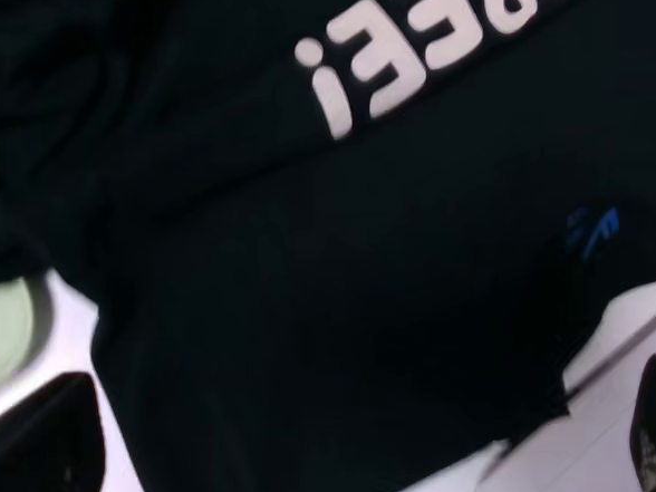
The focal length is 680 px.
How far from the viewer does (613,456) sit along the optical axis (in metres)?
0.39

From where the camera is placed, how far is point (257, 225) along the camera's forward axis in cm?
34.9

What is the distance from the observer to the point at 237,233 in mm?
346

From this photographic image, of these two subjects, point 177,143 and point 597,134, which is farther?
point 597,134

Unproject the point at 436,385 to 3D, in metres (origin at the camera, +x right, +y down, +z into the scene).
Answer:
(0.058, 0.075, 0.365)

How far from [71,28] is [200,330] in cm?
15.2

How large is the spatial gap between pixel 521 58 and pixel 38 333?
292 mm

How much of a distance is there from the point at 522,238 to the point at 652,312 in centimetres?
9.1

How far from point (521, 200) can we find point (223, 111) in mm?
172

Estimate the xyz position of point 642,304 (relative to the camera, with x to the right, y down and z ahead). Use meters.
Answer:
(0.181, 0.033, 0.394)

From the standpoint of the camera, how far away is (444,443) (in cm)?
36.5

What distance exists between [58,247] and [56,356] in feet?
0.20

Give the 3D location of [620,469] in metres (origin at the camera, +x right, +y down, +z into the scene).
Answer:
(0.165, 0.126, 0.386)

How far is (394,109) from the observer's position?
36.1cm

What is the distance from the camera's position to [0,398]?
32.2 centimetres

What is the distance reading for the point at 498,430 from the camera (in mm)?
372

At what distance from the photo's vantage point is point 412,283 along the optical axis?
366 millimetres

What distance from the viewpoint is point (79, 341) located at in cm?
33.0
